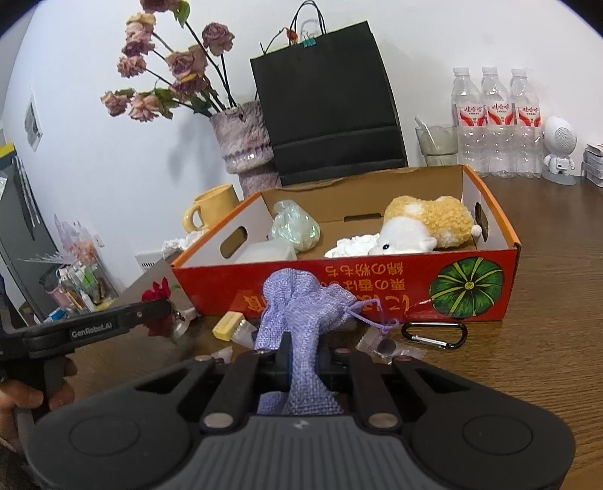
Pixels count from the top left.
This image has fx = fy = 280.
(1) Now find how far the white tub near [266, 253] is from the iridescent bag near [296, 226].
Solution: Just about 2.7 inches.
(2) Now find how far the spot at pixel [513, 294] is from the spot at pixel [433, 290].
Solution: Just about 3.9 inches.
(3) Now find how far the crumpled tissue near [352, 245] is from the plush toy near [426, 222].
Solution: Just about 3.2 inches.
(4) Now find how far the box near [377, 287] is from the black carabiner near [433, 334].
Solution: Just about 2.5 inches.
